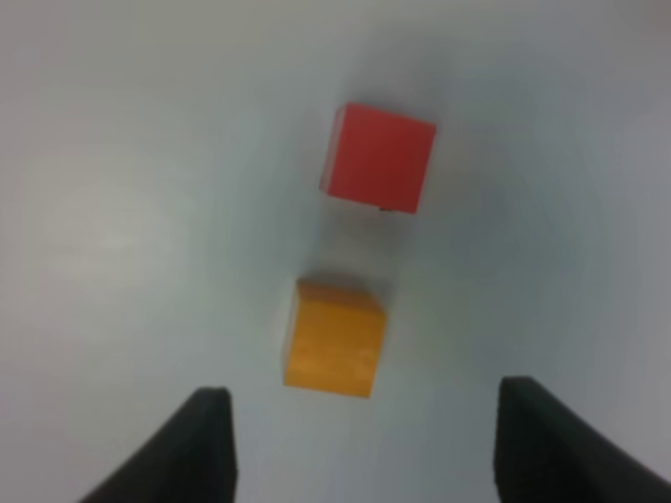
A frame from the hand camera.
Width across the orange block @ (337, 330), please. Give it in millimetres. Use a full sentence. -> The width of the orange block @ (337, 330) is 42 mm.
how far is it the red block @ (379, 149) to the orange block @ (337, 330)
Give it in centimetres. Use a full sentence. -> Measured in 3D, the distance from the red block @ (379, 149) to the orange block @ (337, 330) is 8.3 cm.
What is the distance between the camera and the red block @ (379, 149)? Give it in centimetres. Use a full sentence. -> From the lens, the red block @ (379, 149) is about 27.8 cm away.
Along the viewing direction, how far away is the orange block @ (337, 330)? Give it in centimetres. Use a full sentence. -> The distance between the lens and the orange block @ (337, 330) is 28.7 cm.
